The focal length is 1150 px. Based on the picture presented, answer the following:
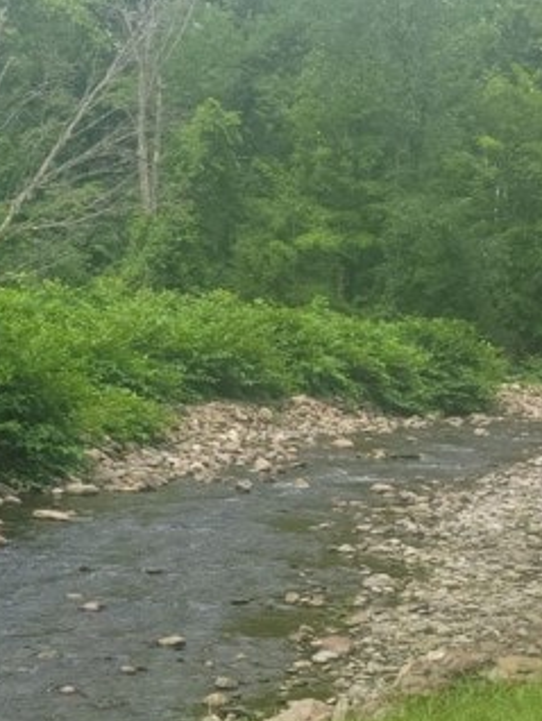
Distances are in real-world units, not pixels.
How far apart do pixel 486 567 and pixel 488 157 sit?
27.0m

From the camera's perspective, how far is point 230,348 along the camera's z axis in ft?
80.4

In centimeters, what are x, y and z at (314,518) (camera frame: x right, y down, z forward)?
(55, 201, 1457)

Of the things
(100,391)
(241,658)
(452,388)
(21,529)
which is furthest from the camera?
(452,388)

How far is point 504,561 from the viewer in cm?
1193

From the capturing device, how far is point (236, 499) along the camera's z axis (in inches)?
618

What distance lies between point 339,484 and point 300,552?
191 inches

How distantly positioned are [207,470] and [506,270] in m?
21.1

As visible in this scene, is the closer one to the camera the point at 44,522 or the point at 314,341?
the point at 44,522

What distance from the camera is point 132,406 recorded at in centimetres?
1924

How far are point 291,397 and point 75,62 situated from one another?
15.3 meters

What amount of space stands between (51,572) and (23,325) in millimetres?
7966

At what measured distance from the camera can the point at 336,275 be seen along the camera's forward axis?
36.8m

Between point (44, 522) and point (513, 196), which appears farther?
point (513, 196)

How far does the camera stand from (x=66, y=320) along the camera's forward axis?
22.5 meters

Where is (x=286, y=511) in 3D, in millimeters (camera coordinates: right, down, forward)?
(214, 1980, 14991)

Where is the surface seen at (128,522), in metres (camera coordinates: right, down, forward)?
(-1.71, 1.97, 13.99)

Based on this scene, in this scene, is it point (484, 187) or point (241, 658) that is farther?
point (484, 187)

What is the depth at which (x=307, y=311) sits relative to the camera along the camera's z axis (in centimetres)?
2993

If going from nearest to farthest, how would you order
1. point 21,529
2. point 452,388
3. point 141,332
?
point 21,529, point 141,332, point 452,388

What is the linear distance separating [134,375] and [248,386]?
379 centimetres

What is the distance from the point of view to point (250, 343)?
2490 cm

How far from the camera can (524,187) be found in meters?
37.0
